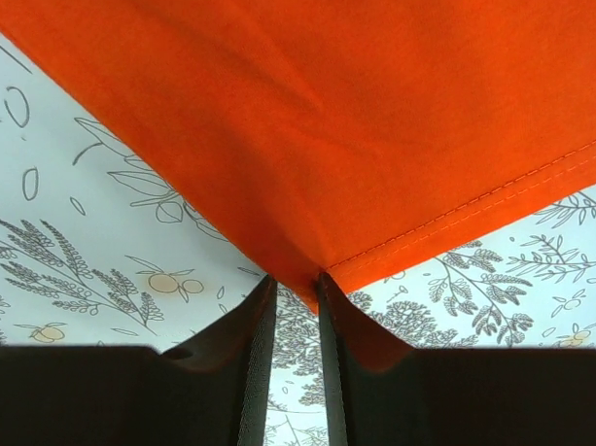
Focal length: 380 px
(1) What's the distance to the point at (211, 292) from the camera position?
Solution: 0.152 meters
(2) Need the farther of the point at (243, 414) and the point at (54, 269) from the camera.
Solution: the point at (54, 269)
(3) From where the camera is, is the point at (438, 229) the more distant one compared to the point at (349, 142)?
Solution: yes
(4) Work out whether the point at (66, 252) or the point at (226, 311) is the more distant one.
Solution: the point at (226, 311)
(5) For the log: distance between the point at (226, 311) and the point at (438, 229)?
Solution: 0.091 meters
